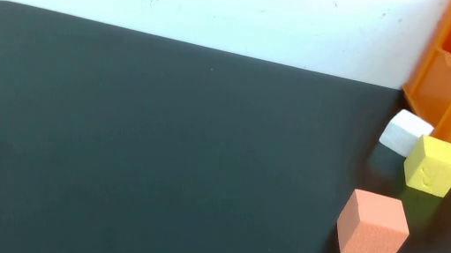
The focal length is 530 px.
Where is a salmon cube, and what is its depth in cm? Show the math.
Pixel: (372, 226)
Edge pixels: (338, 219), (408, 236)
Apparent size = sqrt((408 - 338)**2 + (236 - 219)**2) = 72 px
True size ~ 5.2 cm
Depth = focal length * true size / apparent size = 530 * 5.2 / 72 = 38.3 cm
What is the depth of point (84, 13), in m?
0.567
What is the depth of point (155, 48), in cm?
56.2
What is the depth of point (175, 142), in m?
0.448
